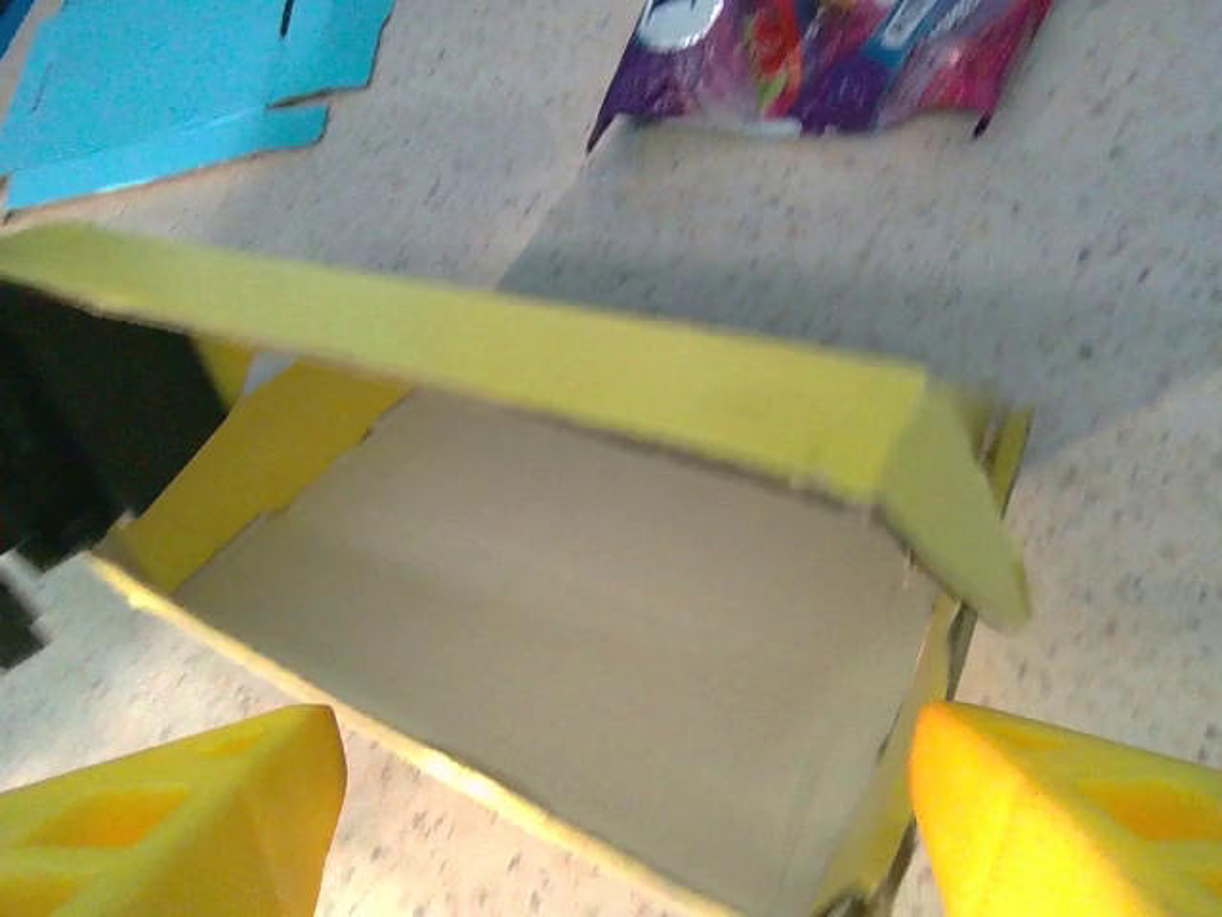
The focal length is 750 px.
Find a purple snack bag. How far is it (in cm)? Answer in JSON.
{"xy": [753, 65], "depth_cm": 25.5}
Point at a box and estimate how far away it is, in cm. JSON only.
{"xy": [646, 577], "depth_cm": 22.2}
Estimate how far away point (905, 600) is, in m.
0.20
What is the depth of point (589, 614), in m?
0.22
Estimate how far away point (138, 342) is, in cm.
16.8
